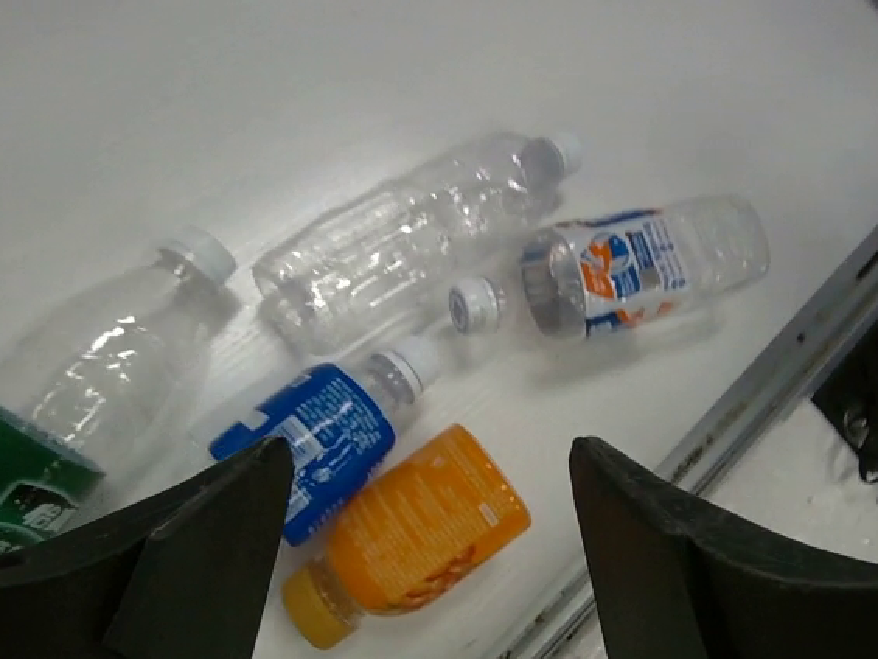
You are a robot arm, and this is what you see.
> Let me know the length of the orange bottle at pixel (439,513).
Approximately 0.116 m.
